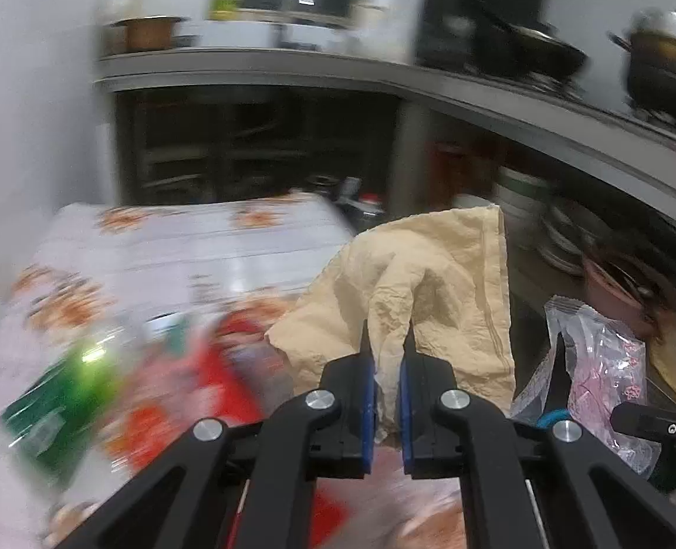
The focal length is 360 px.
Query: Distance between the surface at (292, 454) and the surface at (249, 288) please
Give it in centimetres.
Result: 42.5 centimetres
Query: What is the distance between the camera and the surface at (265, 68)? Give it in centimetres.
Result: 93.8 centimetres
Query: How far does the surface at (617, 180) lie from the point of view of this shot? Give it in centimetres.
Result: 47.0 centimetres
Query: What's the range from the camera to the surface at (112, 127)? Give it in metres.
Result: 0.893 metres
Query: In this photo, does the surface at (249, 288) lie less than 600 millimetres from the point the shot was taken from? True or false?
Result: true
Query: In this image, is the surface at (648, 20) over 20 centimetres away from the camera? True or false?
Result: true
